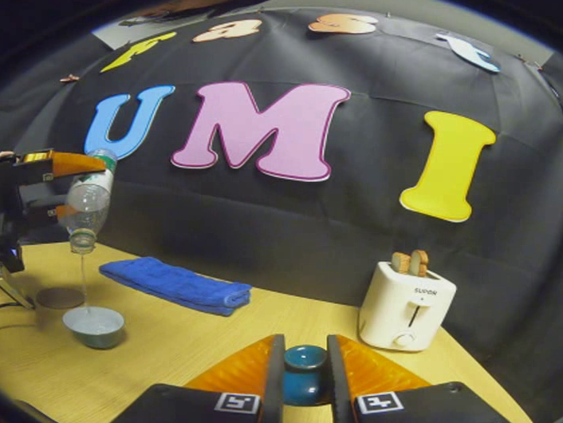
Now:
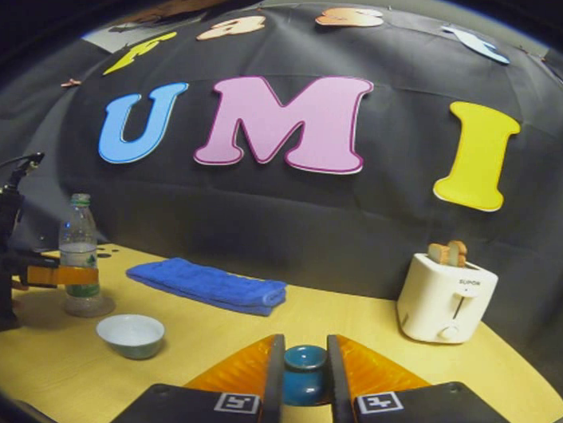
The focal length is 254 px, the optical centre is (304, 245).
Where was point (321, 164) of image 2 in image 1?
[290, 171]
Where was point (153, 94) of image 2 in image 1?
[141, 95]
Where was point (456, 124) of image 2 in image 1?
[429, 133]
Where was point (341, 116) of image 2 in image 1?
[314, 124]
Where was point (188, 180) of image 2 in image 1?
[164, 182]
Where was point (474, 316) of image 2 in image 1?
[430, 325]
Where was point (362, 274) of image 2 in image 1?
[326, 280]
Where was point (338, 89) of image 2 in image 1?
[315, 97]
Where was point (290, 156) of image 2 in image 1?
[261, 162]
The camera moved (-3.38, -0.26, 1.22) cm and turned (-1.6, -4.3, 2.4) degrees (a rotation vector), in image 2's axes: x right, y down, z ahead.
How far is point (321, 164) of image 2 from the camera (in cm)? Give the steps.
Match in image 1: (290, 171)
Lens distortion: too large to triangulate
Depth ≈ 51.1 cm
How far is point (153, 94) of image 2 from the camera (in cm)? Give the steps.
Match in image 1: (141, 95)
Lens distortion: too large to triangulate
Depth ≈ 54.5 cm
